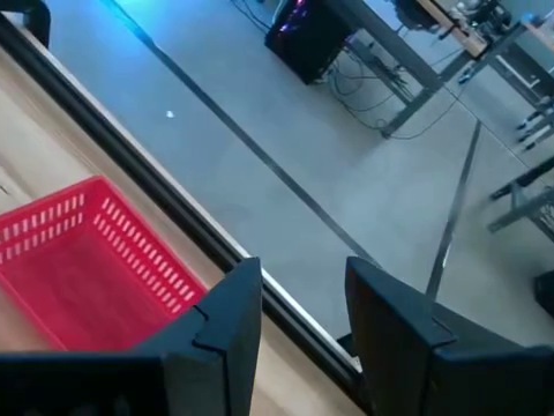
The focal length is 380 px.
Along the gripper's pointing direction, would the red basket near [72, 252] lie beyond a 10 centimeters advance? Yes.
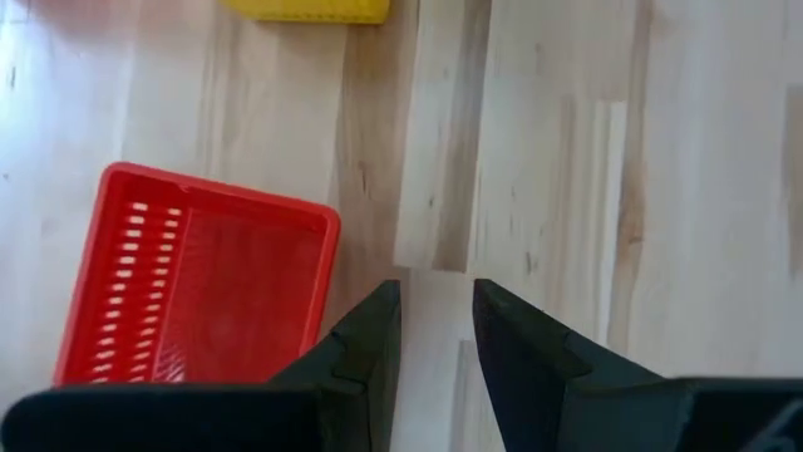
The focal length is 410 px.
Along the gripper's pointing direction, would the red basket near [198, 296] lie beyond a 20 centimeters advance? No.
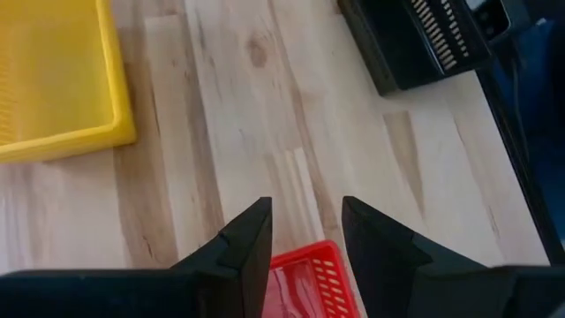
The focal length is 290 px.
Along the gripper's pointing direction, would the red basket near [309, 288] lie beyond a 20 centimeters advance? No.
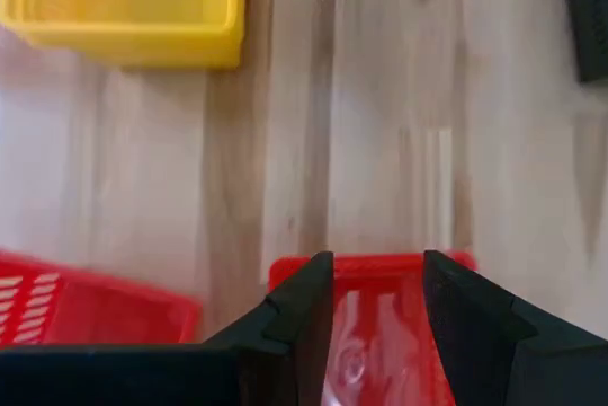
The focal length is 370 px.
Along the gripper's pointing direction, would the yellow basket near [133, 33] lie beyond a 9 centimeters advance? Yes.
